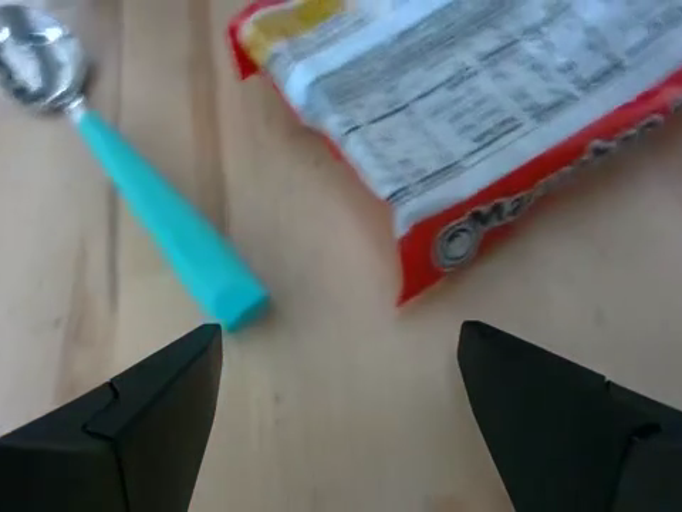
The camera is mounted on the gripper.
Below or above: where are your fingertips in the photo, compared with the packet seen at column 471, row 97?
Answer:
The fingertips appear below the packet seen at column 471, row 97 in the photo.
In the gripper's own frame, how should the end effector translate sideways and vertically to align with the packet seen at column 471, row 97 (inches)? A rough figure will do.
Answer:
1 inch right; 2 inches up.
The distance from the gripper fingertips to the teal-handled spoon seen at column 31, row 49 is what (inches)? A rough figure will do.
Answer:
7 inches.
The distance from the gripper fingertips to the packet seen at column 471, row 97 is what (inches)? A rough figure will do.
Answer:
3 inches.
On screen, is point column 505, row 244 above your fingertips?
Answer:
Yes.
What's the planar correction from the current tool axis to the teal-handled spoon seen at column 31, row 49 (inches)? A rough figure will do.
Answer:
5 inches left; 3 inches up.
